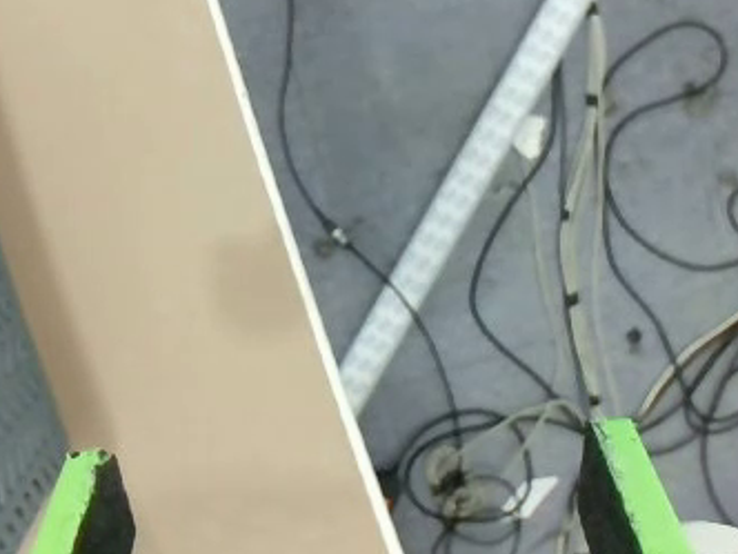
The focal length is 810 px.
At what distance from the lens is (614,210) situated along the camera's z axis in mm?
1241

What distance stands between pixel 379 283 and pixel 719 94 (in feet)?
2.083

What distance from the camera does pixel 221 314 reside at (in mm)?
334

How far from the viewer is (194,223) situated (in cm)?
32.7

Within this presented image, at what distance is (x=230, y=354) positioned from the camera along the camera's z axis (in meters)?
0.337

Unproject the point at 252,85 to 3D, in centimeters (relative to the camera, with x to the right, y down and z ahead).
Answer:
(-17.5, -28.4, 118.1)

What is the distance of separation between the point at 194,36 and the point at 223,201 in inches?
2.70

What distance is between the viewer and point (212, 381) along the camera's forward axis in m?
0.338

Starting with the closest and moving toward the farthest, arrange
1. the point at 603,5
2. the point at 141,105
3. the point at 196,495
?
the point at 141,105 → the point at 196,495 → the point at 603,5

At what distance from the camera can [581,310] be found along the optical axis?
4.146 ft

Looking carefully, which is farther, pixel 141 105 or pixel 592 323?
pixel 592 323

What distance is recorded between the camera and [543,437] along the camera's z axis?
129.2 cm

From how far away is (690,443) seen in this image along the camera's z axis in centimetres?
131.0

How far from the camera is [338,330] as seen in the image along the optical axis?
4.092 feet

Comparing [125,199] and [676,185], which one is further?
[676,185]

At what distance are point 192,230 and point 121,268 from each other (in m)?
0.035

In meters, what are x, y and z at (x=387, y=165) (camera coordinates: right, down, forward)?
(0.028, -0.167, 1.211)

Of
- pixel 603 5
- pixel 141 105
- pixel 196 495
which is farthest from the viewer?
pixel 603 5

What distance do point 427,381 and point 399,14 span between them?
1.861 feet

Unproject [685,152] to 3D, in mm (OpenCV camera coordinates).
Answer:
(510, -199, 1231)

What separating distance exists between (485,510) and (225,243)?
1.087 meters

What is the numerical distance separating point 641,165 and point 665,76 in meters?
0.150

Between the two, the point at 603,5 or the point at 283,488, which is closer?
the point at 283,488
